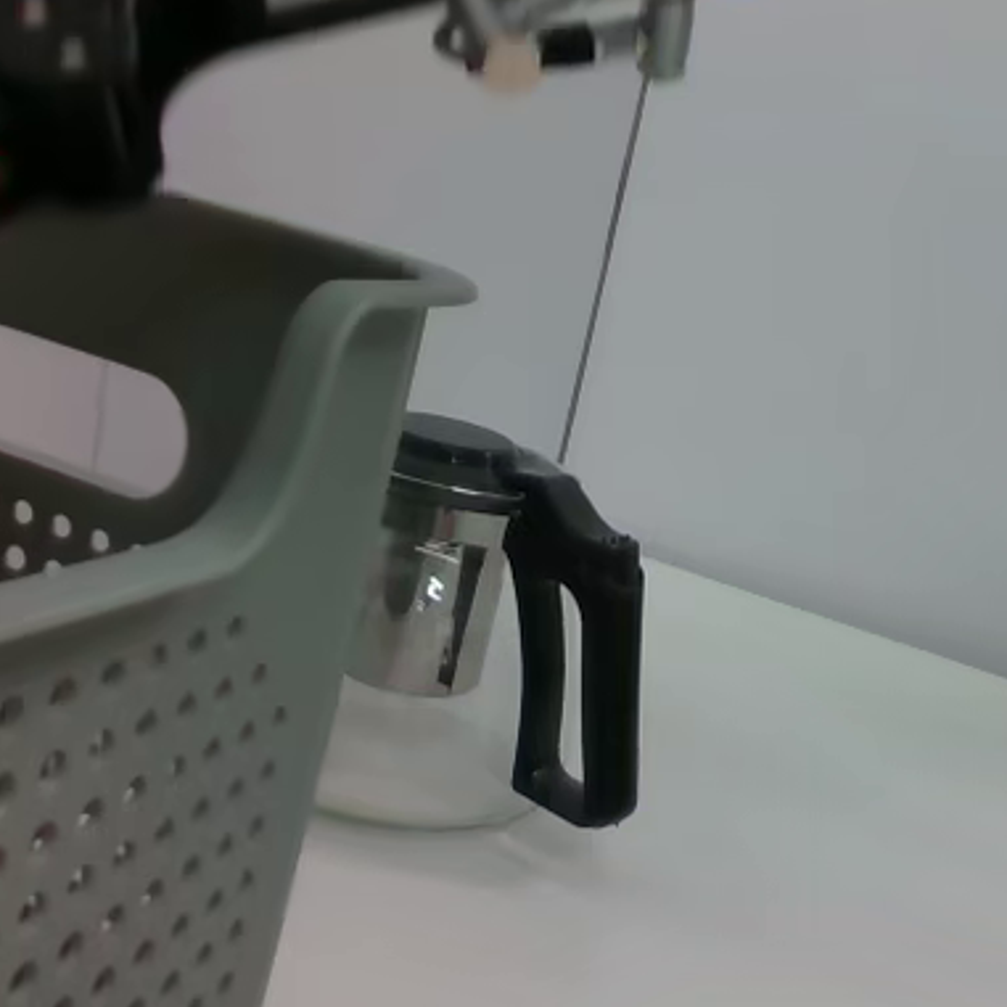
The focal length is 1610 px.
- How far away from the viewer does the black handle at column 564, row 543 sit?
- Depth: 0.479 m.
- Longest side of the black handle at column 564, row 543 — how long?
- 0.108 m.
